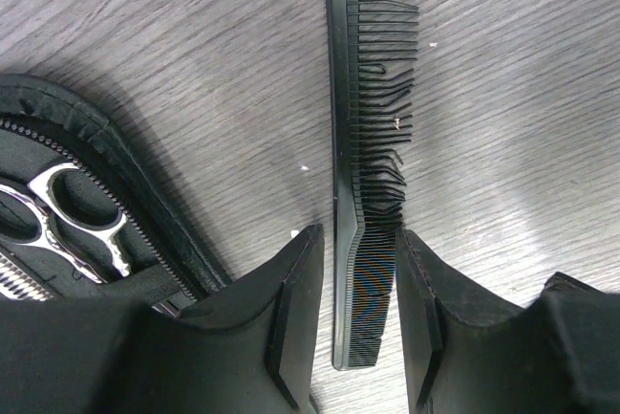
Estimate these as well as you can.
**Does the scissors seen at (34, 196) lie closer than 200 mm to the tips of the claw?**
Yep.

